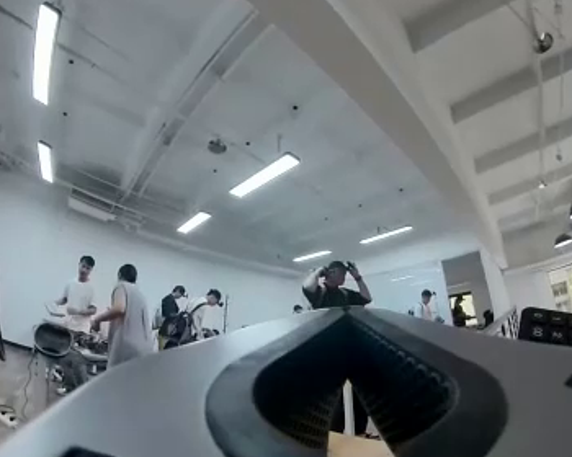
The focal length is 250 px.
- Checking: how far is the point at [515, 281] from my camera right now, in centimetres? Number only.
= 469.4
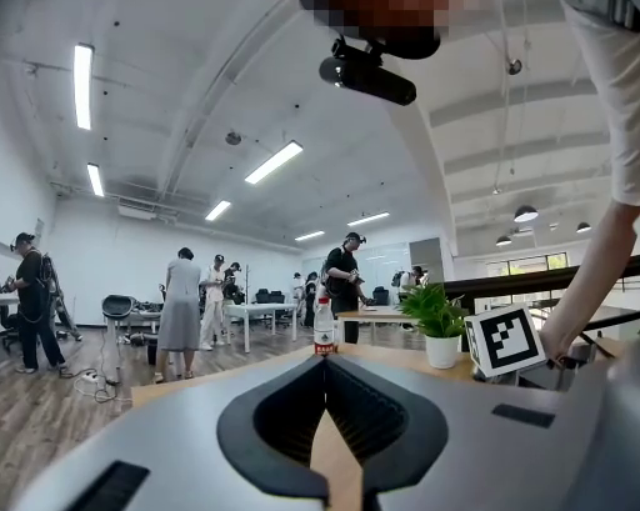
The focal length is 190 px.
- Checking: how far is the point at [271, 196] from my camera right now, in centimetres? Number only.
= 466.1
